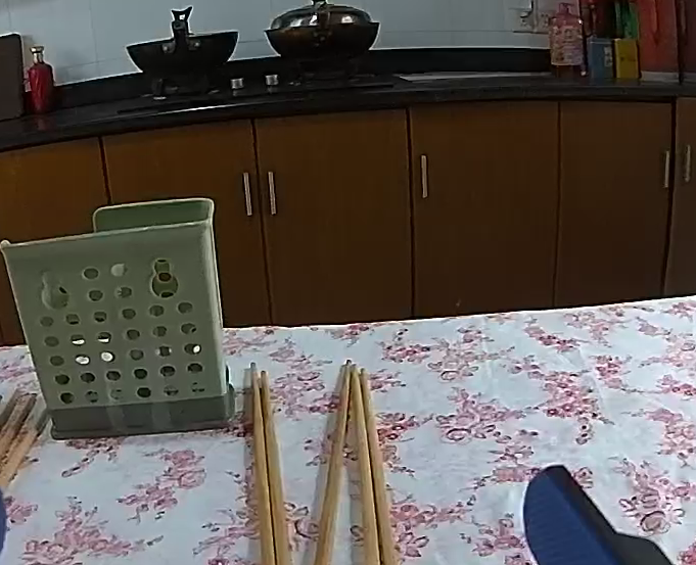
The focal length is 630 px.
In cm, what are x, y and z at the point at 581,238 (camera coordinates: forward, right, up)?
(167.2, 65.4, 12.4)

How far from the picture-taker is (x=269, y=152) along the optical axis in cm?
149.6

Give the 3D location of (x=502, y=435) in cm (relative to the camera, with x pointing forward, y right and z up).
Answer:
(38.9, 10.1, -9.7)

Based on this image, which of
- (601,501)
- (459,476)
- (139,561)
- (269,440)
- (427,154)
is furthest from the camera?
(427,154)

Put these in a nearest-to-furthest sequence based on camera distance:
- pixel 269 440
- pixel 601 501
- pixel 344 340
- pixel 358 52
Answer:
pixel 601 501, pixel 269 440, pixel 344 340, pixel 358 52

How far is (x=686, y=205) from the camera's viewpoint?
5.498ft

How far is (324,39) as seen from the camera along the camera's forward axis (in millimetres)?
1597

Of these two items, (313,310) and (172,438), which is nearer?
(172,438)

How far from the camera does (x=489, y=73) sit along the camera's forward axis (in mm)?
2040

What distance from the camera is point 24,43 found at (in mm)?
1801

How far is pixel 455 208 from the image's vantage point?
5.257ft

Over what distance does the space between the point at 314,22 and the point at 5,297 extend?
44.12 inches

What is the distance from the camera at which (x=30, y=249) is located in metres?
0.339

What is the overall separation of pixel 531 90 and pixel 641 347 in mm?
1191

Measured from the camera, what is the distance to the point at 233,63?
6.180ft

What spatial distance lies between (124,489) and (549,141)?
4.868 feet

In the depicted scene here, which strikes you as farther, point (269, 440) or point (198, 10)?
point (198, 10)

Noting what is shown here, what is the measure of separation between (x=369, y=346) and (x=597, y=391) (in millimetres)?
189

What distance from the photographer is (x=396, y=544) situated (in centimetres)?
30.0

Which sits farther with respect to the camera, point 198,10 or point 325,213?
point 198,10

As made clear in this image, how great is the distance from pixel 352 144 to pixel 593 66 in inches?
38.91

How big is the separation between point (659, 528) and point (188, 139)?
1.379 metres

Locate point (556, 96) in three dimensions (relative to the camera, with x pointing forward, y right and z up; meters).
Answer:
(1.532, 0.553, 0.482)
